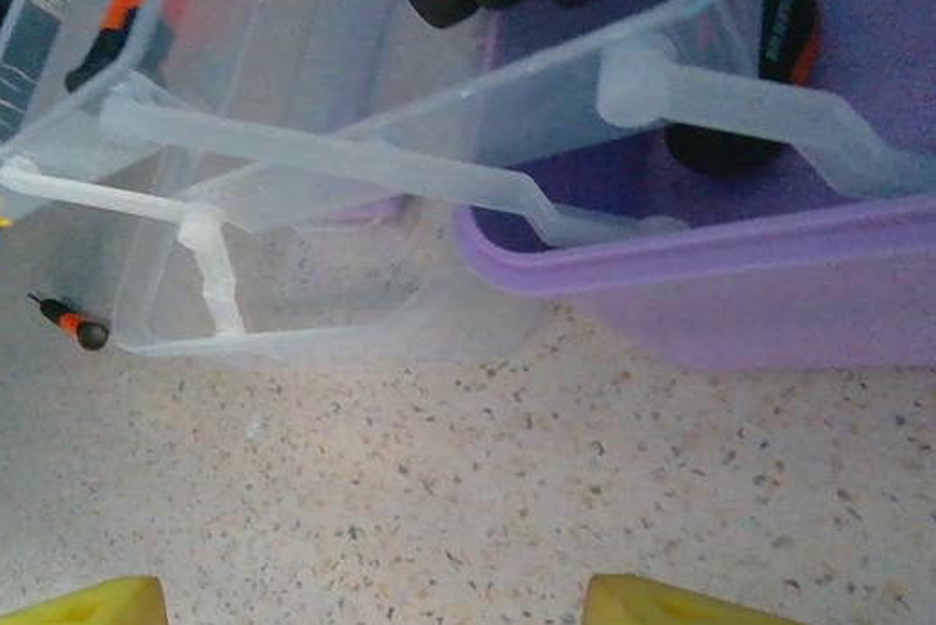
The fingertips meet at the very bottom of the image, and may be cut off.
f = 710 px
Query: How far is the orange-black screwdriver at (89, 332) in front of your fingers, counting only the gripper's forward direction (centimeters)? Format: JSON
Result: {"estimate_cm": 29.2}
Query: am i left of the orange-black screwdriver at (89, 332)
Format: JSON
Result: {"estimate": false}
